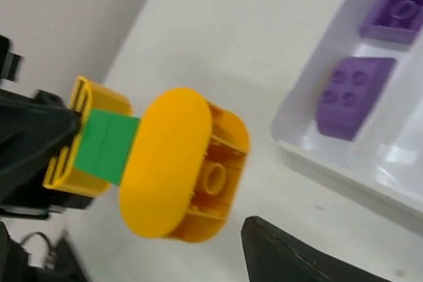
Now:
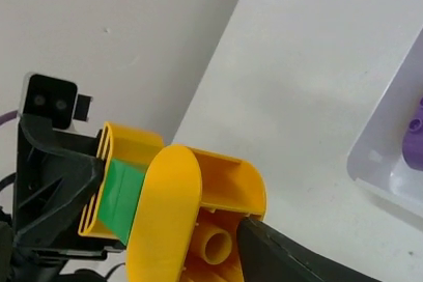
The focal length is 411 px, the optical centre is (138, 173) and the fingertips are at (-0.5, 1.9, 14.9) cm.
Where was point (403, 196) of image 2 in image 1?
[314, 157]
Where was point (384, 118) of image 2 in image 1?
[301, 88]
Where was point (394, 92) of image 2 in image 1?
[310, 66]
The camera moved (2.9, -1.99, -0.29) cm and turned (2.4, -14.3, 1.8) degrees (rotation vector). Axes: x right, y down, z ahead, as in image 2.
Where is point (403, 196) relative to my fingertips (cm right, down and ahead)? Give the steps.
Same point in image 1: (314, 157)
Lens distortion: small
With the camera's turn undone = (314, 157) rotated by (-2.4, 14.3, -1.8) degrees = (452, 165)
Shift in x = 452 - 403 = 49 px
Pixels from centre = 452 - 138 = 314 px
Depth = (focal length · move right - pixels from centre · move ahead) / shift = (411 · 2.9 - 314 · (-0.29)) / 49 = (1191.9 - (-91.06)) / 49 = 1282.96 / 49 = 26.2 cm
Right of the camera ≈ 17.2 cm
Down from the camera ≈ 1.5 cm
From the fingertips = (right, down, depth) - fingertips = (17.2, 1.5, 26.2) - (-0.5, 1.9, 14.9) = (17.7, -0.4, 11.3) cm
Between the fingers? no
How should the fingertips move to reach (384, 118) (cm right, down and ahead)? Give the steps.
Same point in image 1: (301, 88)
Lens distortion: small
With the camera's turn undone = (301, 88) rotated by (-2.4, 14.3, -1.8) degrees = (431, 87)
Shift in x = 431 - 384 = 47 px
Pixels from centre = 431 - 138 = 293 px
Depth = (focal length · move right - pixels from centre · move ahead) / shift = (411 · 2.9 - 293 · (-0.29)) / 47 = (1191.9 - (-84.97)) / 47 = 1276.87 / 47 = 27.2 cm
Right of the camera = (x - centre x) · depth / focal length = (384 - 138) · 27.2 / 411 = 16.3 cm
Down from the camera = (y - centre y) · depth / focal length = (118 - 173) · 27.2 / 411 = -3.6 cm
From the fingertips = (right, down, depth) - fingertips = (16.3, -3.6, 27.2) - (-0.5, 1.9, 14.9) = (16.8, -5.5, 12.3) cm
Between the fingers? no
